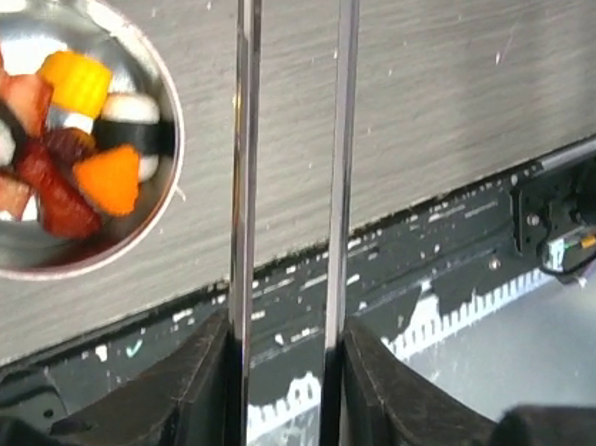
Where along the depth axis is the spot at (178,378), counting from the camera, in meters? 0.095
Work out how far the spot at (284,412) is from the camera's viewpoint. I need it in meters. 0.441
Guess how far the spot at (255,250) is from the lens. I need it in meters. 0.397
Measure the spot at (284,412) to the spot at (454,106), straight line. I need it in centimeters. 28.3
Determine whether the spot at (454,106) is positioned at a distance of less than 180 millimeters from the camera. no
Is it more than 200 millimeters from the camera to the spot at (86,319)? yes
